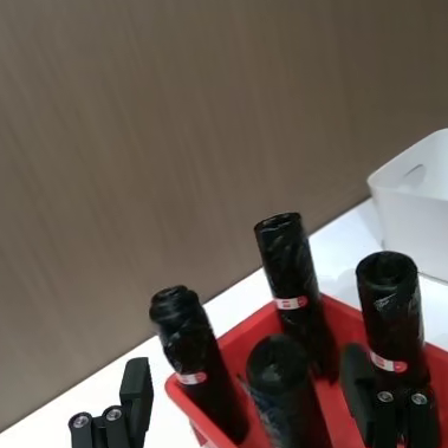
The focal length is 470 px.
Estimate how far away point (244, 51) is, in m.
0.578
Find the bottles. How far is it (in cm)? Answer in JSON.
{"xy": [286, 403], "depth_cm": 26.8}
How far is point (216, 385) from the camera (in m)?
0.391
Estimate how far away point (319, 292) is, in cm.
44.7
